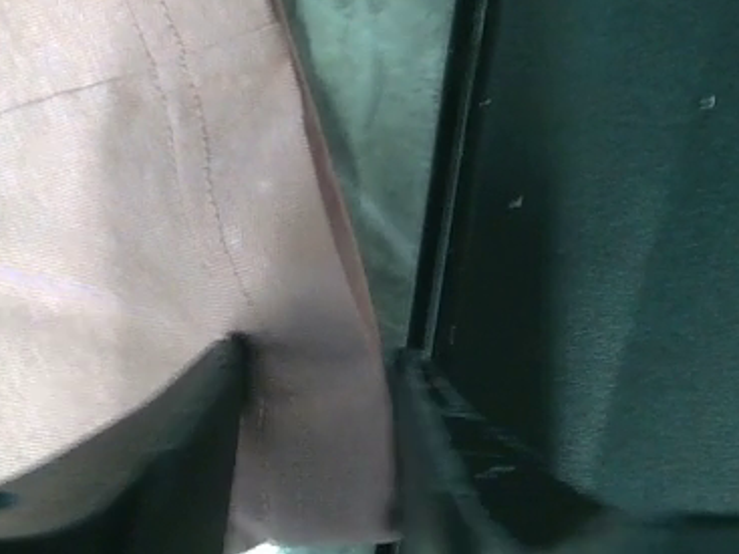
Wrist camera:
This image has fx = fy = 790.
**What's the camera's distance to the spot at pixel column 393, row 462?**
5.9 in

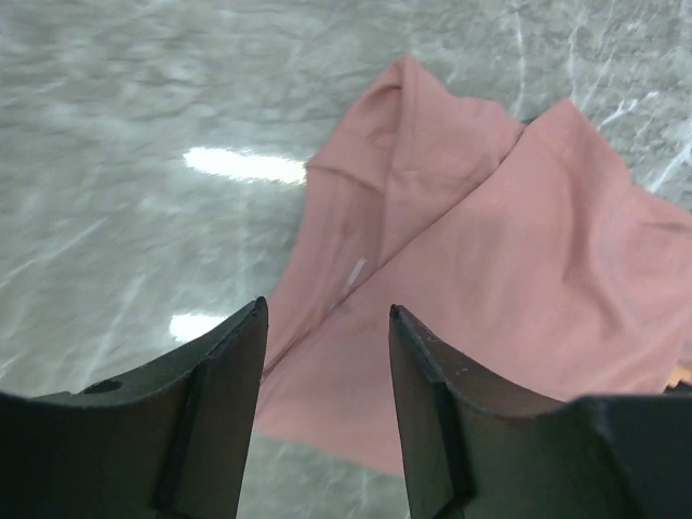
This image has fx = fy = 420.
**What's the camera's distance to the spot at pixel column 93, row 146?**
9.5 in

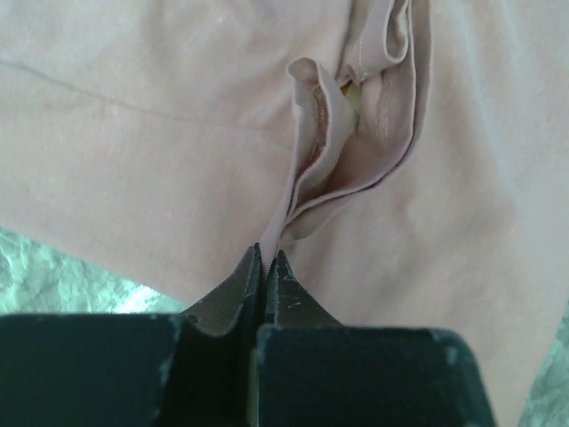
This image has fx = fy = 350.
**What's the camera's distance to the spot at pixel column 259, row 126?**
7.9 in

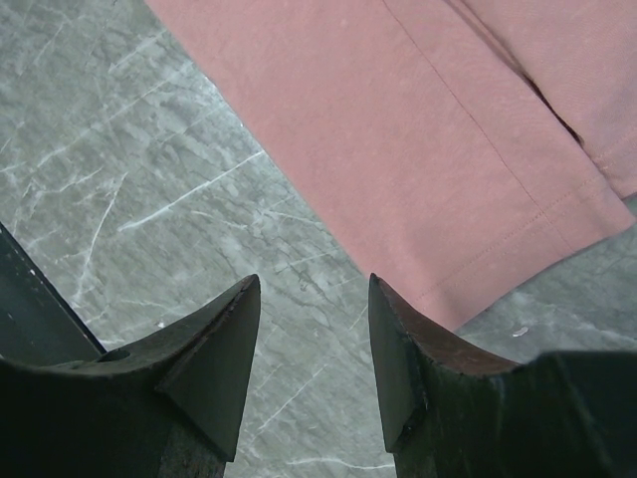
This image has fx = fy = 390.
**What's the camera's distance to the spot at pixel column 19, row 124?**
12.9 in

